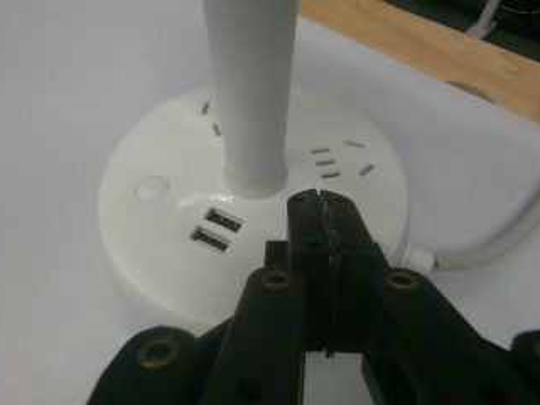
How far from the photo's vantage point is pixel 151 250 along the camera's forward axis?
0.122m

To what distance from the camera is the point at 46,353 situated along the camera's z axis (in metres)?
0.131

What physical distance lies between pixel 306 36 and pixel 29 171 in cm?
18.3

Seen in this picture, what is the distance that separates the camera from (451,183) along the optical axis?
0.178m

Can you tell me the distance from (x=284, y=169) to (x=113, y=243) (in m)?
0.063

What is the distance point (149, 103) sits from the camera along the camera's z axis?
0.672 ft

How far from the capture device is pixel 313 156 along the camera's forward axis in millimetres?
145

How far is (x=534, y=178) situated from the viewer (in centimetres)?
18.2

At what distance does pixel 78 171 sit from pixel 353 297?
15.3 centimetres

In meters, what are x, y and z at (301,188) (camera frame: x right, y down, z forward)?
(0.012, -0.005, 0.136)

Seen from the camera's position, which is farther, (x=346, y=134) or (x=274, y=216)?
(x=346, y=134)

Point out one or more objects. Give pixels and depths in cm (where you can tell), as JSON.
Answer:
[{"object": "stem", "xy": [252, 93], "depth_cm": 9.9}, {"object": "grey cable", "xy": [515, 228]}]

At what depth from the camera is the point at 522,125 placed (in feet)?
0.667

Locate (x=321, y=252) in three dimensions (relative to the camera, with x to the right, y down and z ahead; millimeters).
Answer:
(11, 11, 78)

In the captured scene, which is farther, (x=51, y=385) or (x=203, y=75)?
(x=203, y=75)

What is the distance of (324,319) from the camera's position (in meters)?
0.077

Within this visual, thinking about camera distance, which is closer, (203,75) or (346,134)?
(346,134)

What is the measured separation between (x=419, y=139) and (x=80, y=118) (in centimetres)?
18.2
